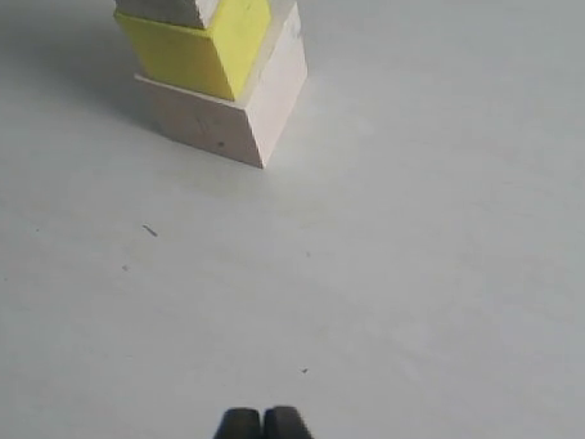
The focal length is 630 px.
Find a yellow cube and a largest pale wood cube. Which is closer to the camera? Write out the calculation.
Yellow cube: at (208, 59), depth ≈ 34.7 cm
Largest pale wood cube: at (243, 129), depth ≈ 40.4 cm
Comparison: 34.7 < 40.4
Answer: yellow cube
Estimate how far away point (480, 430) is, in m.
0.377
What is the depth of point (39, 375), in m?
0.438
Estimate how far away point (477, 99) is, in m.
0.437
